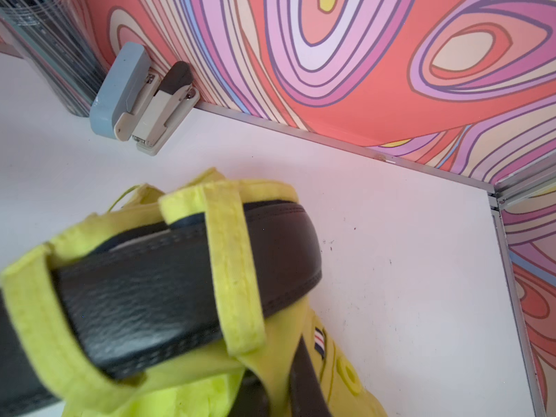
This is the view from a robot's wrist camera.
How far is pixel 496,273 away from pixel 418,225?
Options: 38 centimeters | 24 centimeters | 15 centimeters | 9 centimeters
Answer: 15 centimeters
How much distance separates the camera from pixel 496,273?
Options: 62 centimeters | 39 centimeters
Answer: 39 centimeters
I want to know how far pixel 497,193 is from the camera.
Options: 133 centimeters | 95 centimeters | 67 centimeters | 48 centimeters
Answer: 48 centimeters
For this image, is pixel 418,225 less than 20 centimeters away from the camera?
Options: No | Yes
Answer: No
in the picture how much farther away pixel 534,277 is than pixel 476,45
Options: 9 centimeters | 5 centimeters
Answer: 9 centimeters
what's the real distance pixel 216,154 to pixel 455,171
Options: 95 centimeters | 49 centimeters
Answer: 49 centimeters
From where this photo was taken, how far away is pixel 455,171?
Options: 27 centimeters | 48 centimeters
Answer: 48 centimeters
